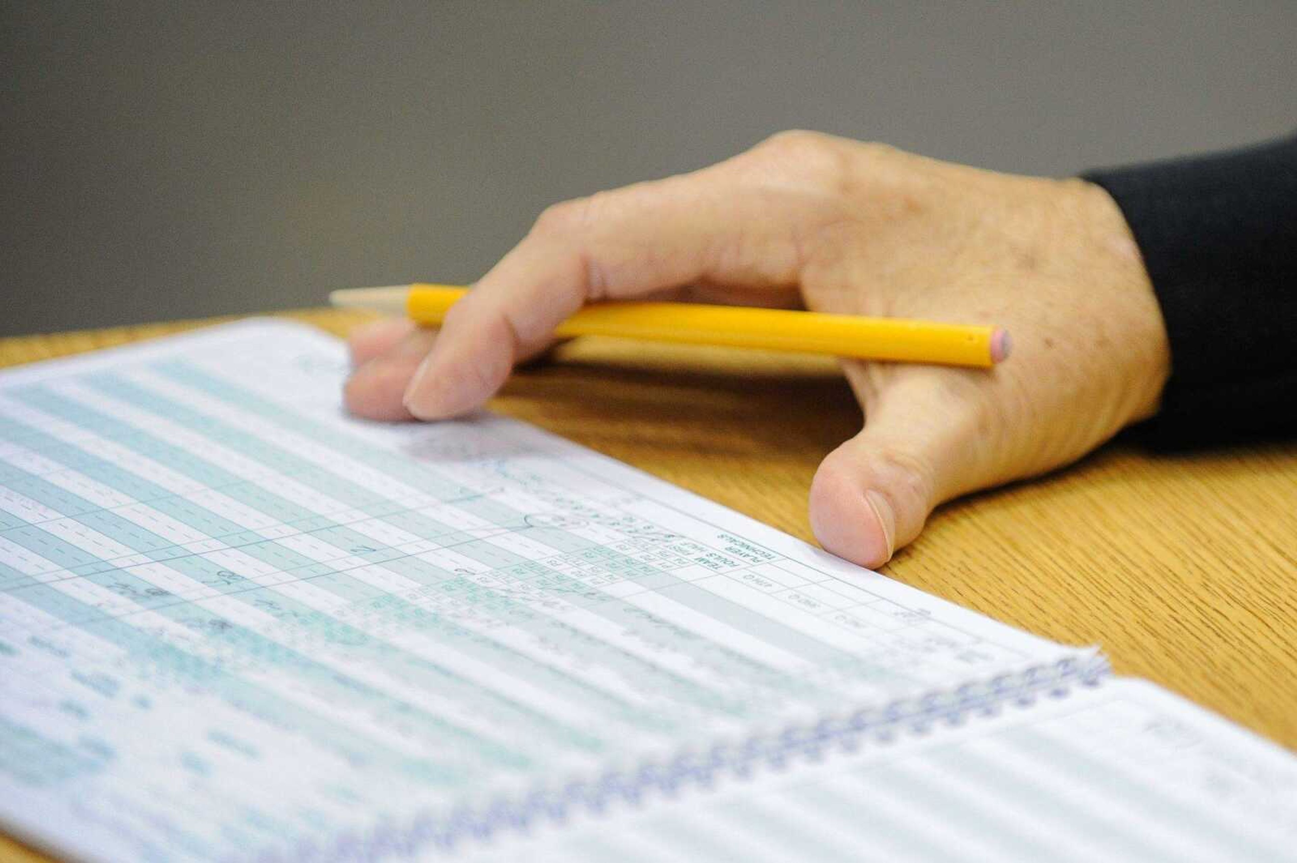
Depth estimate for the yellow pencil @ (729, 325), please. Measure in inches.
The camera is 18.5 in from the yellow pencil @ (729, 325).
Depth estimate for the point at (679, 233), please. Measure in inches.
The camera is 18.7 in from the point at (679, 233).
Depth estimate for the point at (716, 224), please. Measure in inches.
The camera is 18.7 in from the point at (716, 224).
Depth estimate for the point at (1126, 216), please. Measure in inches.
The camera is 18.8 in from the point at (1126, 216).
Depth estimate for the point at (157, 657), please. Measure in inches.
The camera is 14.5 in from the point at (157, 657).
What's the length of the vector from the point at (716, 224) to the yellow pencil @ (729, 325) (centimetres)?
Approximately 2.3 cm.
